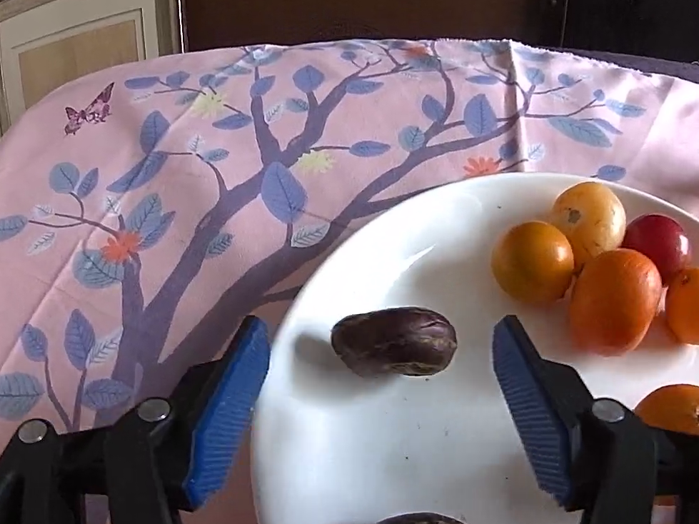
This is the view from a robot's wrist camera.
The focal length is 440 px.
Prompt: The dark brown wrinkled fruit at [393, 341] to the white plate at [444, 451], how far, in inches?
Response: Approximately 2.0 inches.

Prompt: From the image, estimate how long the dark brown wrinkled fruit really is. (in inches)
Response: Approximately 1.8 inches.

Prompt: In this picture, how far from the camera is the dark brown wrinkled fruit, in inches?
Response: Approximately 5.5 inches.

